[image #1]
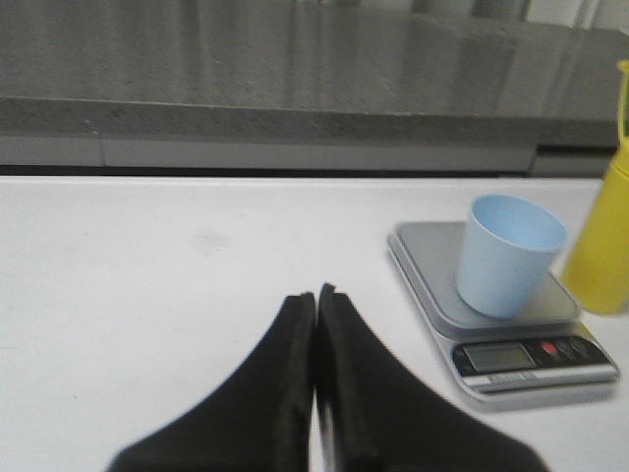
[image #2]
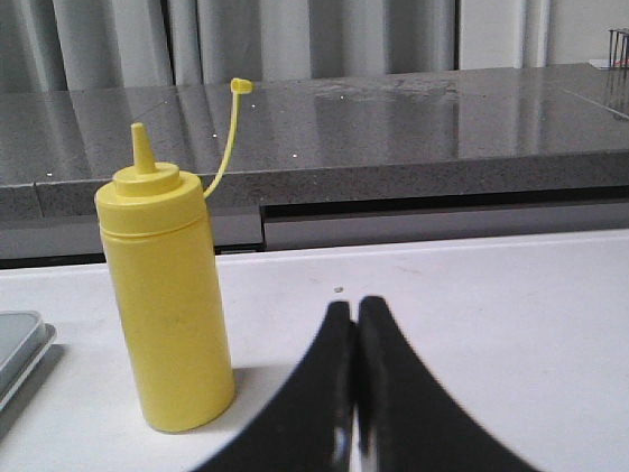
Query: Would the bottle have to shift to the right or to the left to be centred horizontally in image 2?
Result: Right.
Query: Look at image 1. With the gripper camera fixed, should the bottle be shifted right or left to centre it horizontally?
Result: Left.
